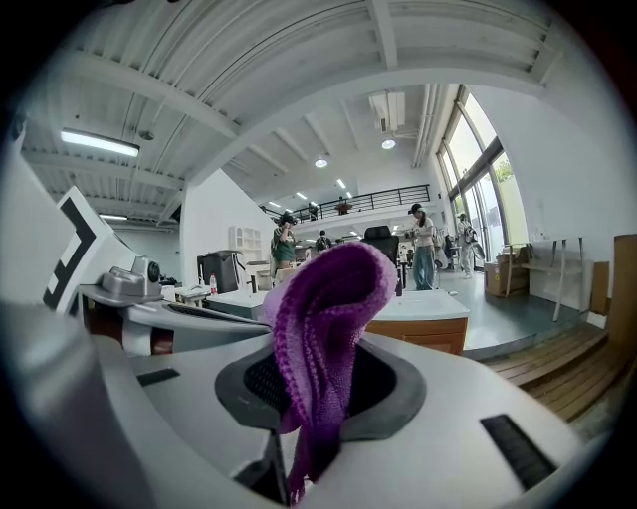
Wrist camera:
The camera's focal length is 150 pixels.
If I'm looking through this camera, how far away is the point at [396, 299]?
I'd say 85.4cm.
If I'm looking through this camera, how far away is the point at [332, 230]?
I'd say 658.8cm.
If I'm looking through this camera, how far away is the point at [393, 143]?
I'd say 448.9cm.
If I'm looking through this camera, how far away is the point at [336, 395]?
I'd say 7.0cm.
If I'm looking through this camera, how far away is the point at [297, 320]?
I'd say 7.5cm.
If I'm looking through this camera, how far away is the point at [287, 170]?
I'd say 606.6cm.
